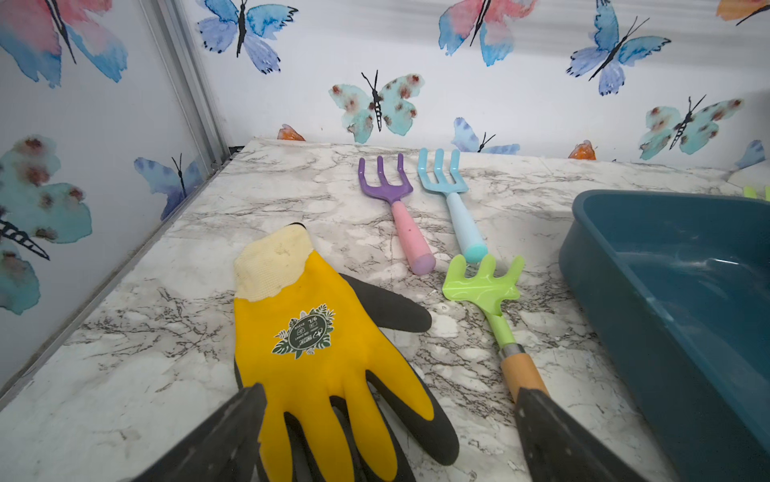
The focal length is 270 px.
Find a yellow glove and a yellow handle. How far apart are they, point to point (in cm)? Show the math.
Yellow glove: pixel (311, 345), depth ~ 18.5 cm
Yellow handle: pixel (519, 370), depth ~ 18.5 cm
Difference in the image plane ~ 14.4 cm
Depth difference = 18.5 - 18.5 = 0.0 cm
Distance = sqrt(difference in the image plane**2 + depth difference**2) = sqrt(14.4**2 + 0.0**2) = 14.4 cm
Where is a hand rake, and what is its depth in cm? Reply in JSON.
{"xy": [469, 236], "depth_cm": 28.4}
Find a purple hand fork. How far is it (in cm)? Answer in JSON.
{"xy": [421, 258], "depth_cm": 25.4}
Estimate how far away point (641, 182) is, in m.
0.443
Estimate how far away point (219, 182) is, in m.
0.362
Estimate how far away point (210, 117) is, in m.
0.425
